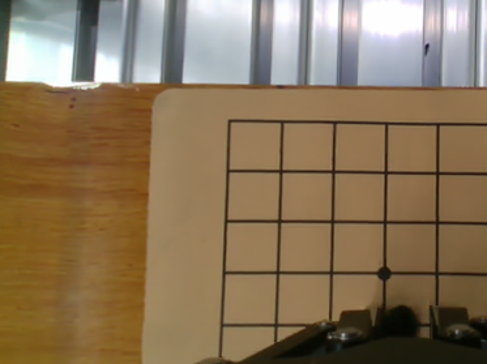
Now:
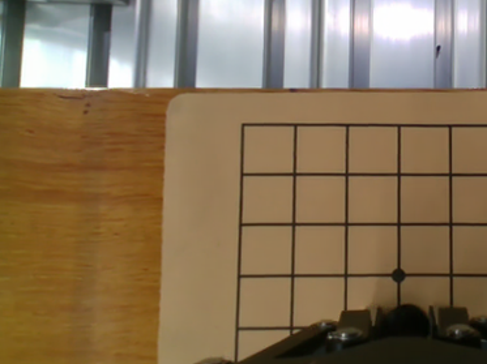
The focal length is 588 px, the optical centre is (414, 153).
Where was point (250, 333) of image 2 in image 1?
[234, 329]
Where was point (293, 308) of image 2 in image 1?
[277, 305]
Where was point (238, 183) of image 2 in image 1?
[224, 179]
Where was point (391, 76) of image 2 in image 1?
[379, 74]
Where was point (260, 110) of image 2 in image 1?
[247, 106]
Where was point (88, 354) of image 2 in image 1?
[72, 349]
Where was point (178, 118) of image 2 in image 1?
[164, 113]
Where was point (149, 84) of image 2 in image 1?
[136, 79]
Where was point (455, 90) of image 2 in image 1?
[443, 88]
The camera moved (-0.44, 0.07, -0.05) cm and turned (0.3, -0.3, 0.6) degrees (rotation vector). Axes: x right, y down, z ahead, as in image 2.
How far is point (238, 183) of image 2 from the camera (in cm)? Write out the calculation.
In image 1: (224, 179)
Lens distortion: small
Without the rotation = (224, 179) rotated by (-0.3, 0.3, -0.6) degrees = (228, 184)
Parallax in x = 228 - 238 = -10 px
Pixels from centre = 228 - 414 = -186 px
Depth = (focal length * move right - pixels from centre * move ahead) / parallax = (588 * (-0.44) - (-186) * (-0.05)) / (-10) = (-258.72 - 9.3) / (-10) = -268.02 / (-10) = 26.8 cm
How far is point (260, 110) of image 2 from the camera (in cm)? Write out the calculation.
In image 1: (247, 106)
Lens distortion: small
Without the rotation = (247, 106) rotated by (-0.3, 0.3, -0.6) degrees = (250, 111)
Parallax in x = 250 - 260 = -10 px
Pixels from centre = 250 - 414 = -164 px
Depth = (focal length * move right - pixels from centre * move ahead) / parallax = (588 * (-0.44) - (-164) * (-0.05)) / (-10) = (-258.72 - 8.2) / (-10) = -266.92 / (-10) = 26.7 cm
